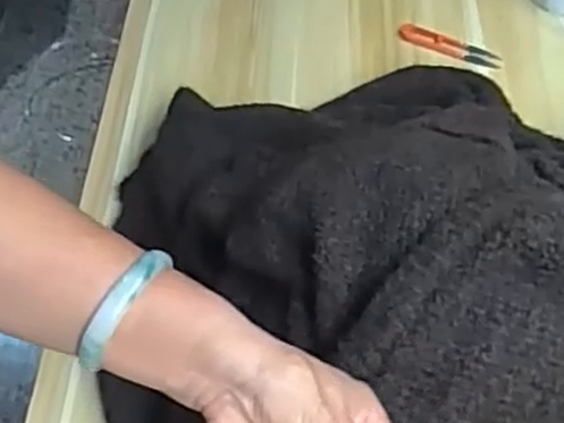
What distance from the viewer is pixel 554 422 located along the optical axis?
435mm

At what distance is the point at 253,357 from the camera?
1.327 feet

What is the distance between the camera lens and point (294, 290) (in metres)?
0.543

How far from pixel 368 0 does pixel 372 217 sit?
0.475m

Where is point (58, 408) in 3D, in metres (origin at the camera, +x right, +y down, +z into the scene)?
(-0.166, 0.147, 0.619)

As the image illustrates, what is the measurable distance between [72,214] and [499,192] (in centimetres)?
26.2

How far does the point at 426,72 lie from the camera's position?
797mm

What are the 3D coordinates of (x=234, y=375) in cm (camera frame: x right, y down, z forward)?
(-2.3, 8.2, 40.8)

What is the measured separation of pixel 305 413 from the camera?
1.308 ft

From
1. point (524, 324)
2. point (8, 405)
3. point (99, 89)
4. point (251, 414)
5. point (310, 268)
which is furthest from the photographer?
point (99, 89)

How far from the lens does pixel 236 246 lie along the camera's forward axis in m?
0.581

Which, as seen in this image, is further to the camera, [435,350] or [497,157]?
[497,157]

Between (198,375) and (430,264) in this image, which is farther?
(430,264)

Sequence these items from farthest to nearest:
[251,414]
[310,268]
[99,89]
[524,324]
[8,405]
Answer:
[99,89]
[8,405]
[310,268]
[524,324]
[251,414]

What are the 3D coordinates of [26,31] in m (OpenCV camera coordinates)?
(-0.580, -0.412, 1.862)

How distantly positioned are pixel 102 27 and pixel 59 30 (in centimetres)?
11.3

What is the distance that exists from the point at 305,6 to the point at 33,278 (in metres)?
0.595

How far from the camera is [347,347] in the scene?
19.11 inches

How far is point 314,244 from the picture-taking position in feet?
1.695

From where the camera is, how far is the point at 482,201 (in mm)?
502

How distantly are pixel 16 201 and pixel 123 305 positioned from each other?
7.4 centimetres

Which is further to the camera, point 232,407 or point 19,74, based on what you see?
point 19,74

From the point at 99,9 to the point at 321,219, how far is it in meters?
1.540
